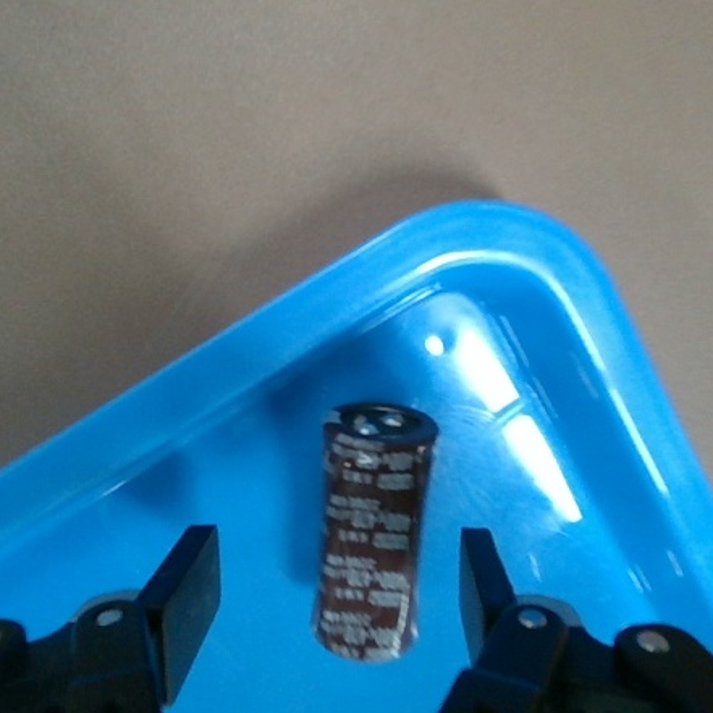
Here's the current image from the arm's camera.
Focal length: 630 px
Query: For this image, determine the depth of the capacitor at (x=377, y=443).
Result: The camera is 14.7cm from the capacitor at (x=377, y=443).
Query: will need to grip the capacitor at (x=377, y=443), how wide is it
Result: 2.4cm or so.
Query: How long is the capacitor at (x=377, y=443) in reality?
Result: It comes to about 6.6cm.
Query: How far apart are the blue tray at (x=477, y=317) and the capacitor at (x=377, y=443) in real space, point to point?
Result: Estimated: 4.6cm.
